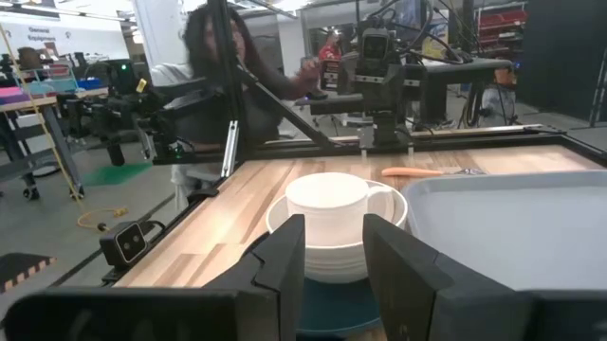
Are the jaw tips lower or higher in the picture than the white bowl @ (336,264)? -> higher
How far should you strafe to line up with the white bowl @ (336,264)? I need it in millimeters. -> 18 mm to the right
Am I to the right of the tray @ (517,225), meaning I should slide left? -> no
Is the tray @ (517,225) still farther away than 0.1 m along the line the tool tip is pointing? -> yes
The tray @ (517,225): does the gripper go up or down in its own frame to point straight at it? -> down
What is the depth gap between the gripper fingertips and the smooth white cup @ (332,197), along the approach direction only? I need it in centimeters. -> approximately 17.8 cm
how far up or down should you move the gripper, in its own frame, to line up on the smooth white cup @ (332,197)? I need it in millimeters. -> 73 mm down
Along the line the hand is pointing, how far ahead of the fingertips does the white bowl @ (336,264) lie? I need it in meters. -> approximately 0.140 m
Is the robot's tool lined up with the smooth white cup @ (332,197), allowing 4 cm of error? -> no
